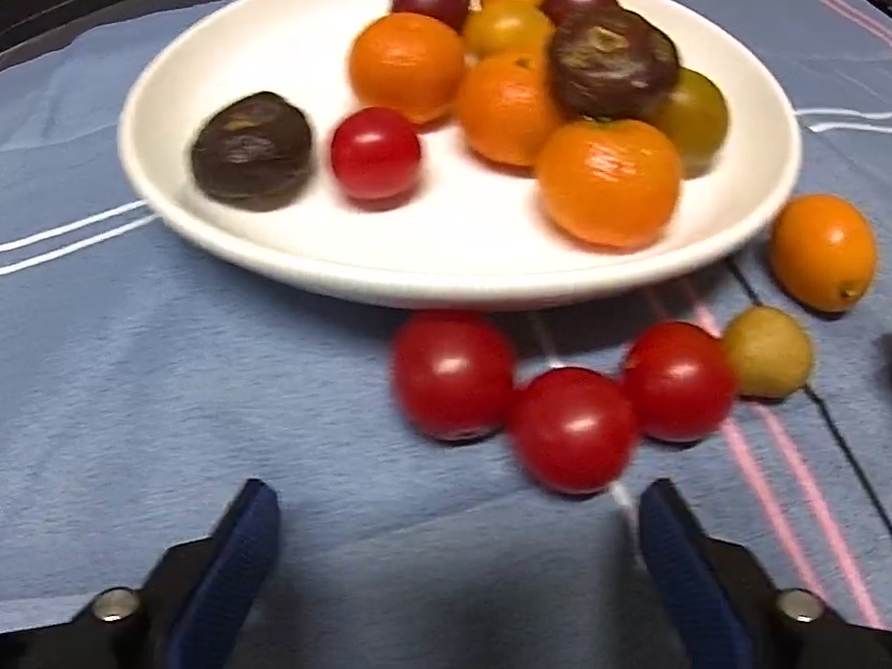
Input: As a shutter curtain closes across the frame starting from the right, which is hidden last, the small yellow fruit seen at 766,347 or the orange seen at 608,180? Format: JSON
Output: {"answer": "the orange"}
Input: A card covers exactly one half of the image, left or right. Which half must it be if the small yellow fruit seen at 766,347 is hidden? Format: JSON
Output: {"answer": "right"}
